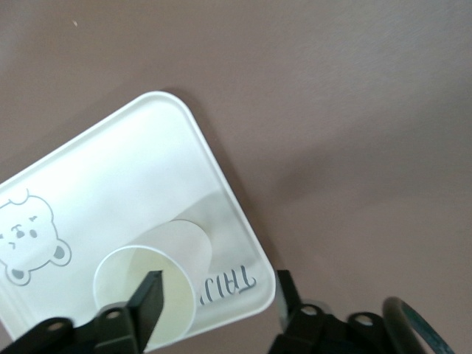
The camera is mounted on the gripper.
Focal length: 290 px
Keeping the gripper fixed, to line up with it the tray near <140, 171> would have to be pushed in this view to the right.
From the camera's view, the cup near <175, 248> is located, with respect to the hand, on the left.
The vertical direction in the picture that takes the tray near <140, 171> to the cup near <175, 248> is down.
